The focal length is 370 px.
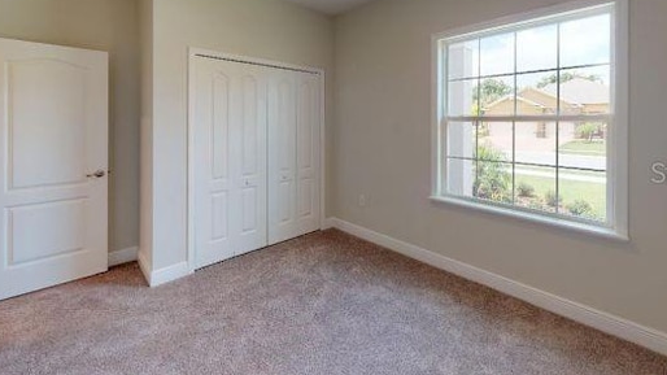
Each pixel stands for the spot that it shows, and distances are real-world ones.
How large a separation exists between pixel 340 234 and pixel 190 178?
1777 mm

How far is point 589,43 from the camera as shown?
2187 millimetres

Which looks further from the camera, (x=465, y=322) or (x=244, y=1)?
(x=244, y=1)

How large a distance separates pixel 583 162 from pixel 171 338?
2790 mm

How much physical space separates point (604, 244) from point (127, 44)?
4019 millimetres

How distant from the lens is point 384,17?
354 centimetres

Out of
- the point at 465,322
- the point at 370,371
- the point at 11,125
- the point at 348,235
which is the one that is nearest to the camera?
the point at 370,371

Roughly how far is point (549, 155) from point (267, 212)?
8.66ft

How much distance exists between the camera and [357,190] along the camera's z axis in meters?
4.09

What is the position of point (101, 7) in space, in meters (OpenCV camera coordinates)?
(-1.96, -1.54, 3.19)

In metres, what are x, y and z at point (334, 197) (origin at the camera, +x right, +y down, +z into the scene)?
(0.02, 0.12, 4.42)

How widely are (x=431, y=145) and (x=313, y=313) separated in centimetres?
171

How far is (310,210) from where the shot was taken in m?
4.28

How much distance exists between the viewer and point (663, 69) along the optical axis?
185 centimetres

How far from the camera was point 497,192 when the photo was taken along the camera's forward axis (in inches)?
112

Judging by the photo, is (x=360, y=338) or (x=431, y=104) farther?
(x=431, y=104)

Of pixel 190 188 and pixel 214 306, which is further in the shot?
pixel 190 188

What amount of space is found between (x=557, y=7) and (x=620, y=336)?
2079 mm

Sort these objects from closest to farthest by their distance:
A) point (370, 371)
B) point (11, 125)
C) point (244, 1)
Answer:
point (370, 371)
point (11, 125)
point (244, 1)

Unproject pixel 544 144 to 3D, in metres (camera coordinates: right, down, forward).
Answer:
(1.50, -0.30, 2.50)

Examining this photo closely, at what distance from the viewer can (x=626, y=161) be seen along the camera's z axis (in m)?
2.03

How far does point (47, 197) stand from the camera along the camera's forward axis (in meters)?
2.96

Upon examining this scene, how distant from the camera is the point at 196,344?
2.20 meters
